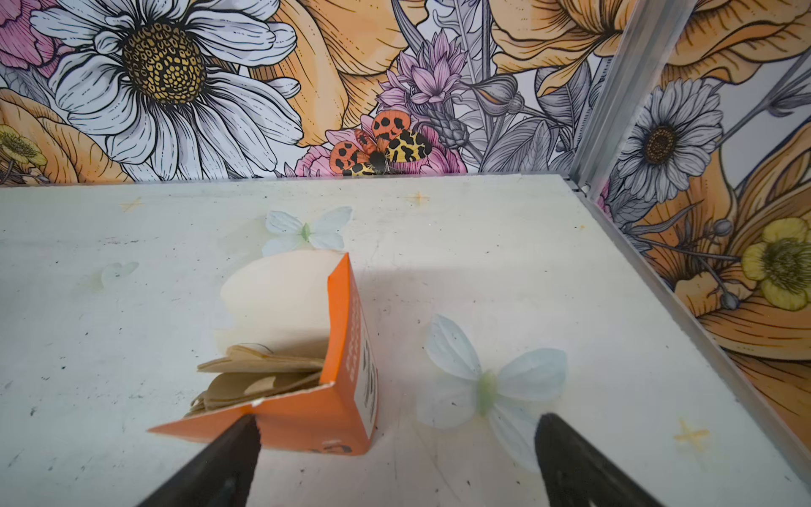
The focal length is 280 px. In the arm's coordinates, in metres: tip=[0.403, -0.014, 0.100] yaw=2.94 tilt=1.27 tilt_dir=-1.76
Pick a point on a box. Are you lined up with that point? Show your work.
Box: at (330, 409)
Spot straight below the gripper: (400, 493)
Offset right in the image ~ -0.023 m
Offset up in the image ~ 0.008 m
Image right, in the arm's axes = (cos(yaw), sin(yaw)) = (cos(2.94), sin(2.94)) = (-0.980, 0.200)
Image up, in the arm's axes = (-sin(yaw), cos(yaw)) = (-0.200, -0.980)
Move = offset right * image right + offset up * image up = -0.023 * (-0.980, 0.200) + 0.008 * (-0.200, -0.980) = (0.021, -0.012) m
New position = tip + move = (0.403, -0.014) + (0.021, -0.012) = (0.424, -0.026) m
Distance to move = sqrt(0.021**2 + (-0.012)**2) = 0.024 m
Lined up (within 0.02 m)? 0.024 >= 0.02, so no
